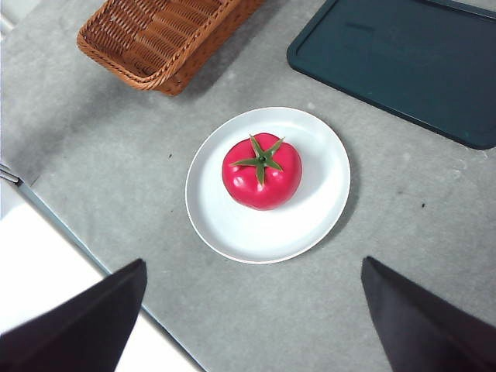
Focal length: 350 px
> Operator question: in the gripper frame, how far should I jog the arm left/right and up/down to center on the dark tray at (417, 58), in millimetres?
Right by 186 millimetres, up by 62 millimetres
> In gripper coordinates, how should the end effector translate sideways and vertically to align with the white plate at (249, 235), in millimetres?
Left by 6 millimetres, down by 116 millimetres
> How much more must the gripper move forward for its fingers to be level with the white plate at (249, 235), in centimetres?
22.8 centimetres
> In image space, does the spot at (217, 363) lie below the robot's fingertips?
Yes
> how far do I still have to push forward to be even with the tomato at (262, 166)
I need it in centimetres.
21.6 centimetres
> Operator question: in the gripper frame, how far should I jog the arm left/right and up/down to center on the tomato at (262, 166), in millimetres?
Right by 7 millimetres, down by 33 millimetres
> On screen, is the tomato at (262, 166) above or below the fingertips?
Above
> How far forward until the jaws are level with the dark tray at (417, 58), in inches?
12.7 inches
